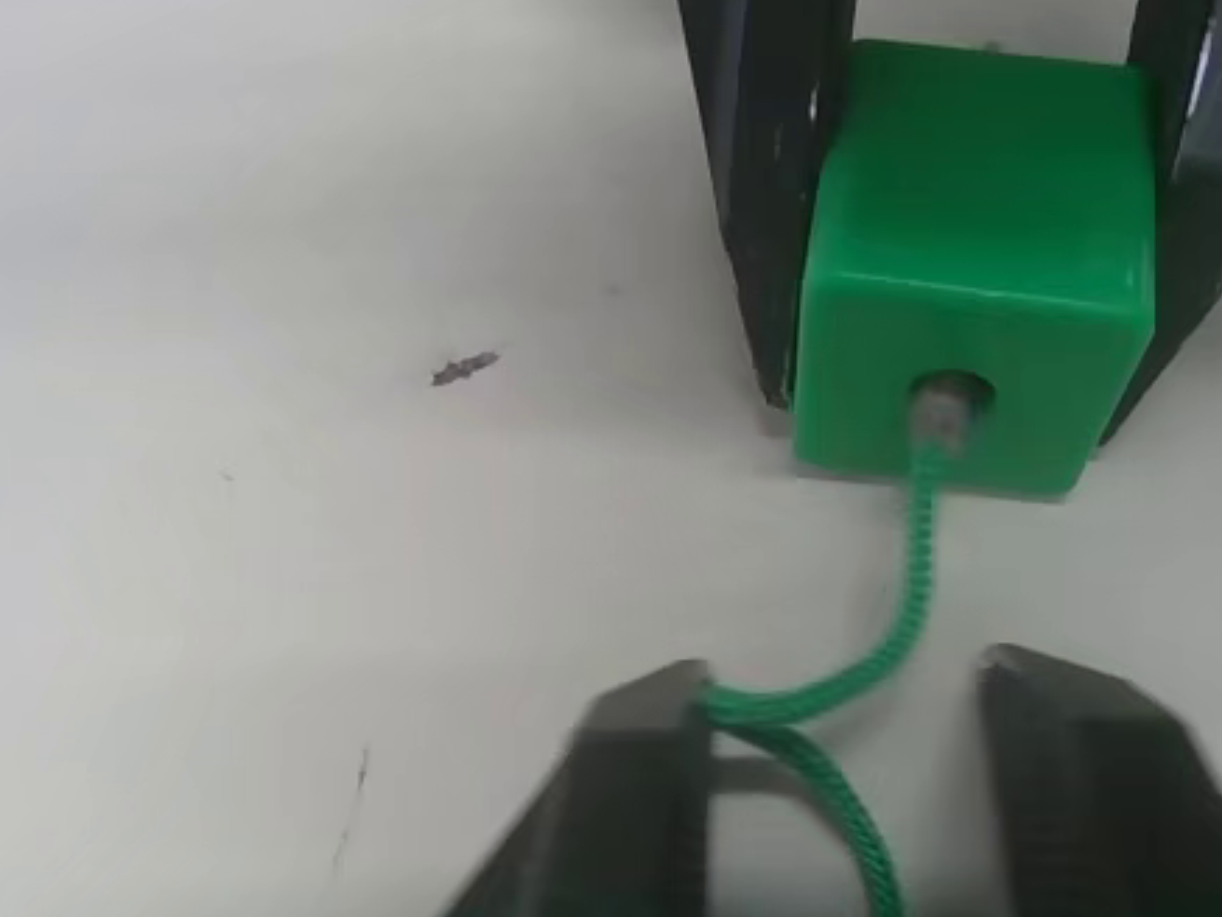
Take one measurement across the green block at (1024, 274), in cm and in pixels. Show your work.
Real size ~ 2.8 cm
Opposite edges: (809, 251), (1154, 289)
Size in the image = sqrt((1154 - 809)**2 + (289 - 251)**2) = 347 px
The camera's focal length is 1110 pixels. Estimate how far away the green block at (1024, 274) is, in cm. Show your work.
Depth = focal length * real size / size in the image = 1110 * 2.8 / 347 = 9.0 cm
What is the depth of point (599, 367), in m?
0.120
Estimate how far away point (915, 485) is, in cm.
10.4
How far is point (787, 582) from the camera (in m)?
0.107
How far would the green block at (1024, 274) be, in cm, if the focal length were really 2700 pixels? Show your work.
Depth = focal length * real size / size in the image = 2700 * 2.8 / 347 = 21.8 cm
